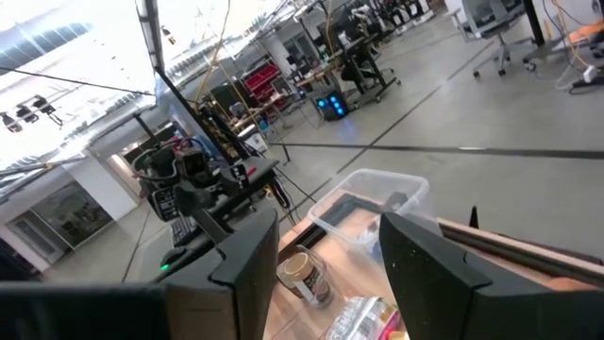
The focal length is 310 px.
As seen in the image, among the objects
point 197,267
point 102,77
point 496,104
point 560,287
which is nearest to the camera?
point 197,267

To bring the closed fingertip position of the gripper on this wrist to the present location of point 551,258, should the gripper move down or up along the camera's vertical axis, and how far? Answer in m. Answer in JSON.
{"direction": "down", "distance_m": 0.114}

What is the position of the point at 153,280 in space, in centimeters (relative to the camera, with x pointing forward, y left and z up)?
(118.6, 58.0, -42.2)

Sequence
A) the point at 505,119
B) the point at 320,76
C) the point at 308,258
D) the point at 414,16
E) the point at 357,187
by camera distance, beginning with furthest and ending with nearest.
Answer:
the point at 414,16 > the point at 320,76 > the point at 505,119 > the point at 357,187 > the point at 308,258

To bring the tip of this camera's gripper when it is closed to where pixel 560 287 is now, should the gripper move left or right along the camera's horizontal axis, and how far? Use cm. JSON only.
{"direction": "right", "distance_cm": 30.9}

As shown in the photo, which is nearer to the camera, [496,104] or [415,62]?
[496,104]

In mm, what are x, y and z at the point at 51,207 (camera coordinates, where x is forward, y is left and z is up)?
(5008, 4136, -590)

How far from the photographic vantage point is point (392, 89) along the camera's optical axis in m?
4.970

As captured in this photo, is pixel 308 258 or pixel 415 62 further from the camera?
pixel 415 62

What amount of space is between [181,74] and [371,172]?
4.663 meters

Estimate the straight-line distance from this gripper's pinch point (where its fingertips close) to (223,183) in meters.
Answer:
0.511

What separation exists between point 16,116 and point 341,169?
4206 millimetres

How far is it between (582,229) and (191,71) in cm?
482.2

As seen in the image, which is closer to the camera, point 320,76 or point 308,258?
point 308,258

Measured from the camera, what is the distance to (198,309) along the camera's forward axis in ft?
0.145

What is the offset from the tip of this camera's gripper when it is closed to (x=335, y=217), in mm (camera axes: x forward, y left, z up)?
(815, -89, -120)

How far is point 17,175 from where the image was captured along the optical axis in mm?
4536

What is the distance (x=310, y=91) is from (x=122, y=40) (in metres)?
2.924

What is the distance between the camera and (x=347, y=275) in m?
0.709

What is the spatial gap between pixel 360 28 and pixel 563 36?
7.957 ft

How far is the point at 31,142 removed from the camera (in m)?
4.224

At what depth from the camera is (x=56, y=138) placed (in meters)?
4.433

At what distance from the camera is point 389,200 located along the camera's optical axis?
0.758m

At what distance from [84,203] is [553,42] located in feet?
22.104

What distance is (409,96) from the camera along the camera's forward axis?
423.2 cm

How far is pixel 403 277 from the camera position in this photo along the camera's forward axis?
87 mm

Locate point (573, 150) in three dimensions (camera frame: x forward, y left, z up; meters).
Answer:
(1.864, -1.662, 0.128)
